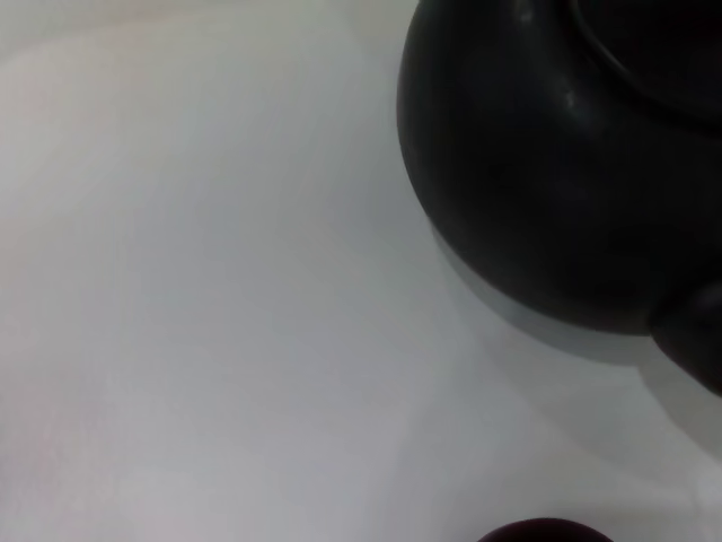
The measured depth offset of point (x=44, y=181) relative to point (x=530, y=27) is 0.072 m.
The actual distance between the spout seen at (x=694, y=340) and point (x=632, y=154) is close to 0.047 m.
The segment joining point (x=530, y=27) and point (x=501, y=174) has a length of 0.032 m.
